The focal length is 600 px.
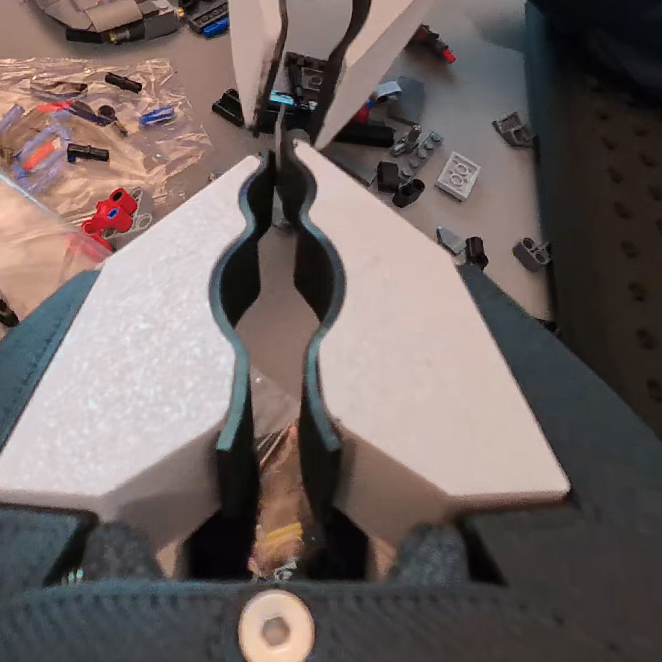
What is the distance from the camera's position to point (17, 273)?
0.16 m

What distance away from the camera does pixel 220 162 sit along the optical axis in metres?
0.26

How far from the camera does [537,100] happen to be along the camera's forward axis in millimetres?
325

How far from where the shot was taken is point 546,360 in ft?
0.28

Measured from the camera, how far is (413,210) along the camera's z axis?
0.28 meters

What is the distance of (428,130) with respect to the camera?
11.93 inches
